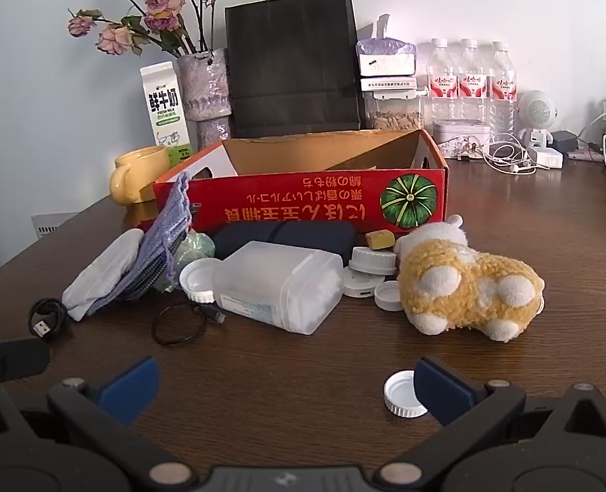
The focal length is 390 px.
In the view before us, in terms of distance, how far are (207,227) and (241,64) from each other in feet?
1.453

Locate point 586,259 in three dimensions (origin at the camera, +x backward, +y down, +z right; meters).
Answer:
(-0.323, 0.009, 0.287)

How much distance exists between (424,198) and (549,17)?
2.039ft

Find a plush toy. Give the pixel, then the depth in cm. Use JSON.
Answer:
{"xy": [466, 289], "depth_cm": 23.4}

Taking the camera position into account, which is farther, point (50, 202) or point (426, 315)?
point (50, 202)

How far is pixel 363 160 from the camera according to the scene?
0.600 metres

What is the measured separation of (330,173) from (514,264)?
209 millimetres

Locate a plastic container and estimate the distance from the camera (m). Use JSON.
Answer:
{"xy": [282, 287], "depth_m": 0.263}

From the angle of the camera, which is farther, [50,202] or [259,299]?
[50,202]

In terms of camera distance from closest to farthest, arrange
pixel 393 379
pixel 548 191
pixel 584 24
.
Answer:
pixel 393 379
pixel 548 191
pixel 584 24

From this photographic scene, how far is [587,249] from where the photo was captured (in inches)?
13.30

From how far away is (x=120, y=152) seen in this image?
1011 millimetres

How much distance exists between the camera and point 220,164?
60.4cm

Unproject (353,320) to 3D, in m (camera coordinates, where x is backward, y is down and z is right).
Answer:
(-0.286, 0.055, 0.038)

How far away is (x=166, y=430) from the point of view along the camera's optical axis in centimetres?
20.6

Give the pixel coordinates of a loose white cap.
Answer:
(404, 395)

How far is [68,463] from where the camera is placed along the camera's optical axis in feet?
0.161

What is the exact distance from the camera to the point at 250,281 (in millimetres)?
279

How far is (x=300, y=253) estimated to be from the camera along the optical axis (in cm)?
29.3

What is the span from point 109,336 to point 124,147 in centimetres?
85.8

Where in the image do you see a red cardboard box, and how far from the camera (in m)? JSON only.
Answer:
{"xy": [313, 202], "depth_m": 0.406}
